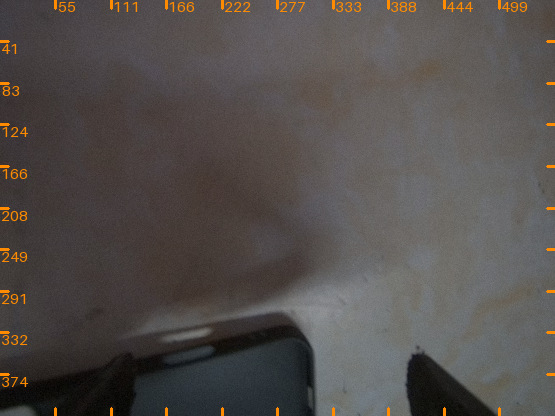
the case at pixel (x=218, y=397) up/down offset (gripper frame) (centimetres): down 3.7
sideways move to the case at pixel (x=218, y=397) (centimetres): left 2.1
